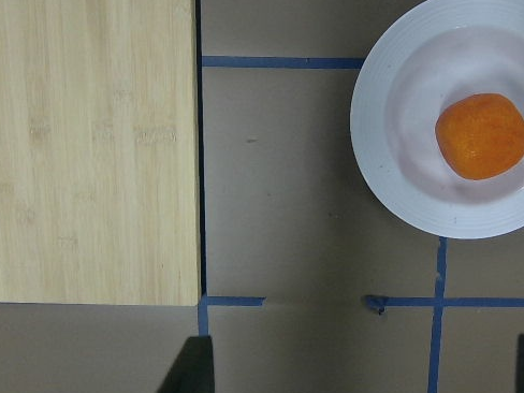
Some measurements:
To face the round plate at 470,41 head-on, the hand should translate 0.118 m right and 0.139 m up.
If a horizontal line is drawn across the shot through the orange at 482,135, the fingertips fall below it.
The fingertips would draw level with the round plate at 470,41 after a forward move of 0.303 m.
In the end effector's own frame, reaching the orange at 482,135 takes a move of 0.118 m right, 0.056 m up and 0.260 m forward.
